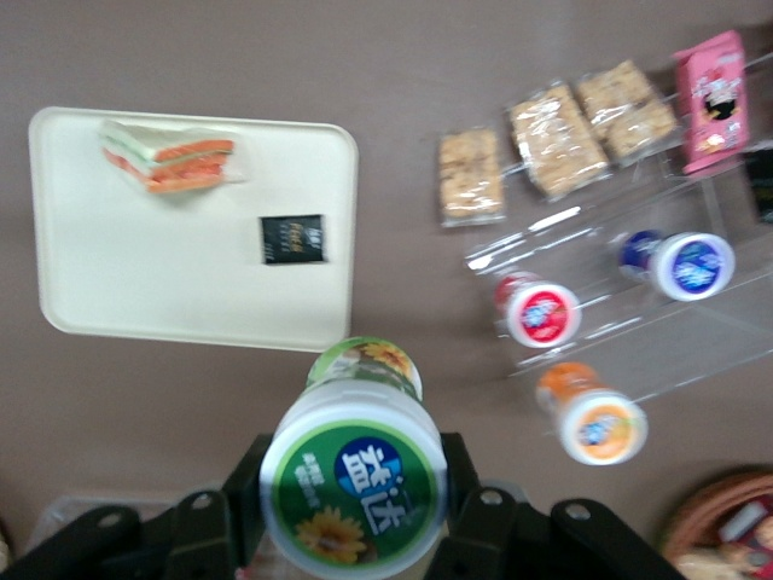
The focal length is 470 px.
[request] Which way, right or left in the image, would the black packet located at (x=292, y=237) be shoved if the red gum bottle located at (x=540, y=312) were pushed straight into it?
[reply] left
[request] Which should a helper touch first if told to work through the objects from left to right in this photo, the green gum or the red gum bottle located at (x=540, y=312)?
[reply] the green gum
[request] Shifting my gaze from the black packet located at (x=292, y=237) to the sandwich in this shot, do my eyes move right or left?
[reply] left
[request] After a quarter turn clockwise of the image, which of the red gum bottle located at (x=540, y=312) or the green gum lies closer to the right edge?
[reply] the red gum bottle
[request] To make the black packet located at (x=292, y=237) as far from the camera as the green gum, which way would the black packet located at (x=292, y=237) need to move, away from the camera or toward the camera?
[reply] toward the camera
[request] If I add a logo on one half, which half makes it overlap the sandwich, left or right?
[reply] left
